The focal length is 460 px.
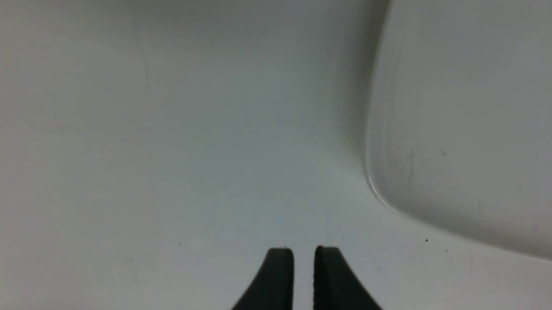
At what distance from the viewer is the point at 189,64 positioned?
0.634 feet

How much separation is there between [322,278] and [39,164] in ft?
0.432

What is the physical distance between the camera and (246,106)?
0.672 feet

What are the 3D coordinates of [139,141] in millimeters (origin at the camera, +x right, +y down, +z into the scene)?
(-56, -6, 193)

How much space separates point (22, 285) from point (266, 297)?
0.469 ft

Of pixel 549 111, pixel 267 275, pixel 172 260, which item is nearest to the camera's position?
pixel 267 275

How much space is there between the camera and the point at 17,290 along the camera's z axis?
0.616ft

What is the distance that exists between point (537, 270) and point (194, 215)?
22.0 centimetres

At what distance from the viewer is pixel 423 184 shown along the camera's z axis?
24.2cm

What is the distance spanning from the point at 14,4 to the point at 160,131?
0.225 feet

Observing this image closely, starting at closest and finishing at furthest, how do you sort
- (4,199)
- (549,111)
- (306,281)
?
(4,199), (306,281), (549,111)

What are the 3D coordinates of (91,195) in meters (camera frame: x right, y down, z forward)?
(-0.075, 0.017, 0.191)

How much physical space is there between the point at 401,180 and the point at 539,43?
0.350ft

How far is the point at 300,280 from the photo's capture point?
231 mm

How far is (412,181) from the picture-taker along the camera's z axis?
240mm

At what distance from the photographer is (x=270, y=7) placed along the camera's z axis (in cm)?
20.0

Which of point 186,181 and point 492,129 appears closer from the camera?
point 186,181

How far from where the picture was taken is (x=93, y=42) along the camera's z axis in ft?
0.592

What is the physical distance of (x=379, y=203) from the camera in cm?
23.8

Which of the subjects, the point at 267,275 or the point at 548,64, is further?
the point at 548,64

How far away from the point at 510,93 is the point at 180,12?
0.177 meters

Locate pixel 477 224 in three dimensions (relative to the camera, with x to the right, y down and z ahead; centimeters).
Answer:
(11.4, 4.0, 26.1)
